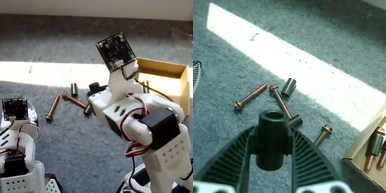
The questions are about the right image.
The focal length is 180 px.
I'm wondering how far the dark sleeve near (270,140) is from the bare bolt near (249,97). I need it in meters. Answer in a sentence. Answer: Going straight from the bare bolt near (249,97) to the dark sleeve near (270,140) covers 0.24 m.
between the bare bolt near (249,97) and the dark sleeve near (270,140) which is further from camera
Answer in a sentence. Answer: Of the bare bolt near (249,97) and the dark sleeve near (270,140), the more distant from the viewpoint is the bare bolt.
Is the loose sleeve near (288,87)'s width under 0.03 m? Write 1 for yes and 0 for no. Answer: 1
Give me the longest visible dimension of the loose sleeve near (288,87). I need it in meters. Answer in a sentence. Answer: The longest visible dimension of the loose sleeve near (288,87) is 0.04 m.
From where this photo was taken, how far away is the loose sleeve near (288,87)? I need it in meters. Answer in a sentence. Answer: From where the picture was taken, the loose sleeve near (288,87) is about 0.35 m away.
